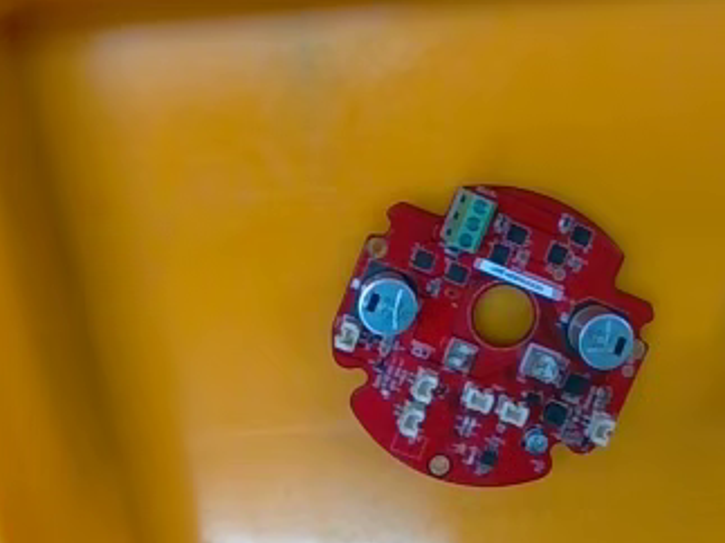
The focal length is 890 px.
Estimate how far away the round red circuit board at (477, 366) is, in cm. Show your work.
True span ≈ 9.4 cm
Endpoints: (433, 477), (545, 197)
Span in pixels = √((545 − 433)² + (477 − 197)²) = 302 px
Depth = focal length × true span ÷ span in pixels = 890 × 9.4 ÷ 302 = 27.7 cm
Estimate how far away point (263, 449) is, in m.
0.285
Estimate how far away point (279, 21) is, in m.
0.241
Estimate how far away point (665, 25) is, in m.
0.245
